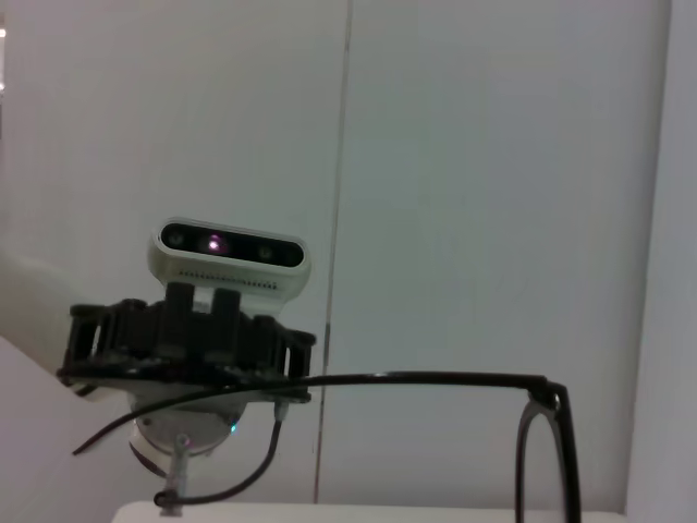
Under 550 mm from the camera, the spot at (489, 242)? Return JSON.
=> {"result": false}
Is distance camera to the pale panelled wall located at (490, 196) smaller than 490 mm? Return JSON.
=> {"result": false}
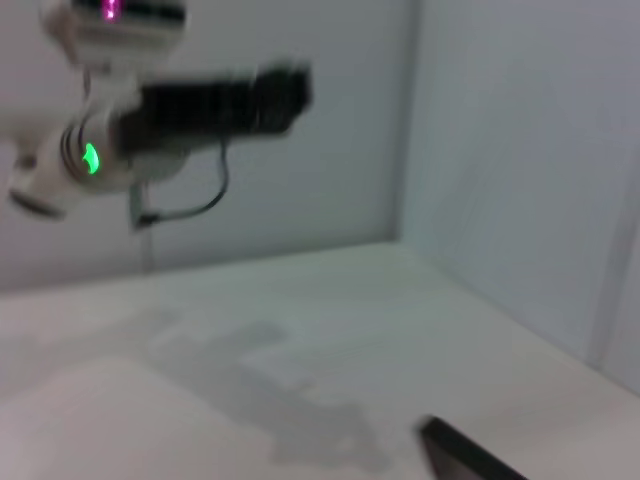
Under 700 mm from the camera, the spot at (21, 449)? Return JSON.
=> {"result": true}
Is distance camera to the spot at (503, 140) smaller than 960 mm? Return JSON.
=> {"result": true}
